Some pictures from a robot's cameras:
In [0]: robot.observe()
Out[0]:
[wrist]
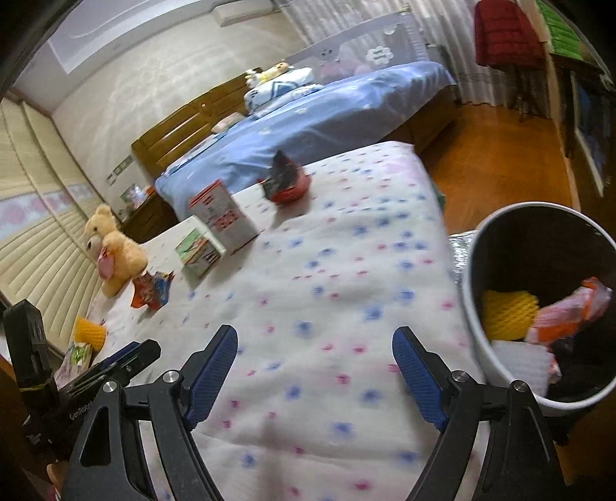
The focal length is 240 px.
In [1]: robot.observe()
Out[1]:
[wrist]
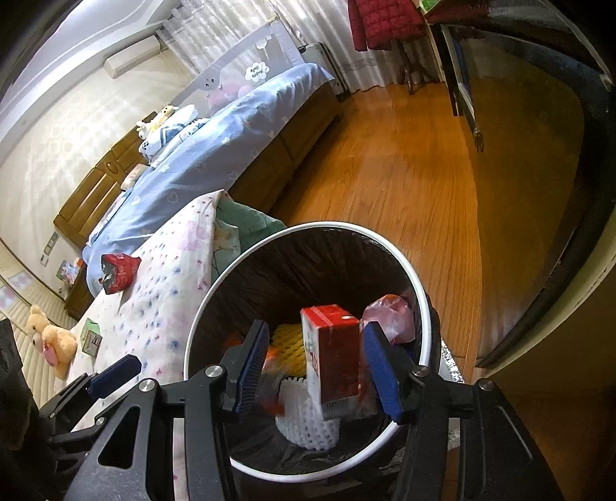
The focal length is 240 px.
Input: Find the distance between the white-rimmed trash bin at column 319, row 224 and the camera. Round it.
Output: Approx. 8 inches.
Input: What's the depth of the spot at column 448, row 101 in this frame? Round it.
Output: Approx. 44 inches.
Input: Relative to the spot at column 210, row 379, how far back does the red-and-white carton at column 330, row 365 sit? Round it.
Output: Approx. 3 inches.
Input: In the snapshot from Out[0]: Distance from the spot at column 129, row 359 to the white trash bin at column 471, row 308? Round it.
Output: Approx. 10 inches.
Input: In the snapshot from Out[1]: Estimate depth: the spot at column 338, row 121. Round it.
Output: Approx. 59 inches.
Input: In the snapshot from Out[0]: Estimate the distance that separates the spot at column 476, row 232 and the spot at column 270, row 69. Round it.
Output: Approx. 78 inches.
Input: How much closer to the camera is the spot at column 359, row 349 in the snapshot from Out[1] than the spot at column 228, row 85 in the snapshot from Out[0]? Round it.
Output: 70 inches.
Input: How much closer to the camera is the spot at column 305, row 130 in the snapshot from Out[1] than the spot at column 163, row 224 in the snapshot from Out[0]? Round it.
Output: 29 inches.
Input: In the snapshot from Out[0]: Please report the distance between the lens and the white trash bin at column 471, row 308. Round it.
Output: Approx. 5 inches.
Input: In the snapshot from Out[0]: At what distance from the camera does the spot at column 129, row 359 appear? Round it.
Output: Approx. 5 inches.
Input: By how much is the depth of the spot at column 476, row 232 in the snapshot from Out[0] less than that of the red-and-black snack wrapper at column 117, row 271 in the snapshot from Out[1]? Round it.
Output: 4 inches.
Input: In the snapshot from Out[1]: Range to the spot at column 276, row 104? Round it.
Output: Approx. 37 inches.
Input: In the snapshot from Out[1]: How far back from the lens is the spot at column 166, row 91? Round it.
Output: Approx. 77 inches.
